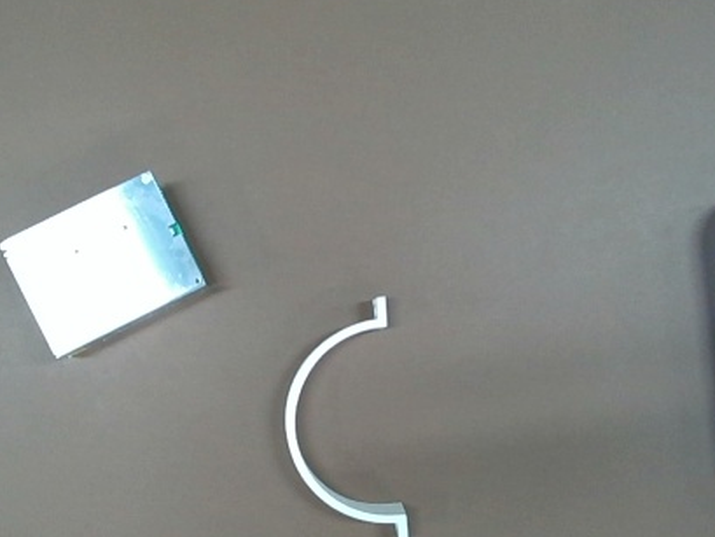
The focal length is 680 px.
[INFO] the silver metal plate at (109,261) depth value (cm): 52.2
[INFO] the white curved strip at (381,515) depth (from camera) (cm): 55.1
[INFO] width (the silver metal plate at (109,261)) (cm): 13.0
